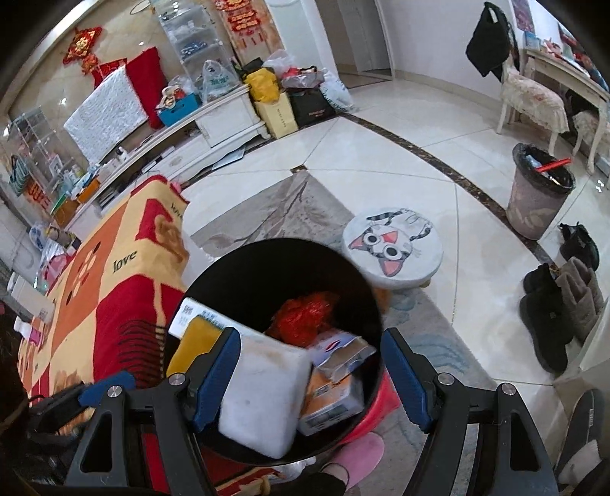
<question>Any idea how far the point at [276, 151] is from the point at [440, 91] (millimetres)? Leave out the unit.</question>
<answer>1888</answer>
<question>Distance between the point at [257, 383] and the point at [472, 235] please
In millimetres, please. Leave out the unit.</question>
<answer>855</answer>
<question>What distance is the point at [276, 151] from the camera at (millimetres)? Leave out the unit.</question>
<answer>1404</answer>
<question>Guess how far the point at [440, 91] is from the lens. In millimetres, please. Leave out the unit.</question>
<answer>1579</answer>
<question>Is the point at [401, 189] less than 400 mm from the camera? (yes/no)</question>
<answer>No.</answer>
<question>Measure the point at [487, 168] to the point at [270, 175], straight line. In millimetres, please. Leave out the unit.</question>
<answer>1190</answer>
